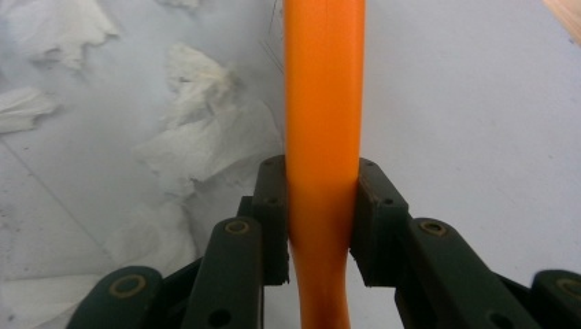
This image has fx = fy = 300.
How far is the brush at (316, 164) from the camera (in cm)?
8.6
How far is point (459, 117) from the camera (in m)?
0.180
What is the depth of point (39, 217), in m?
0.141
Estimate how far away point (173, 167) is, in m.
0.136
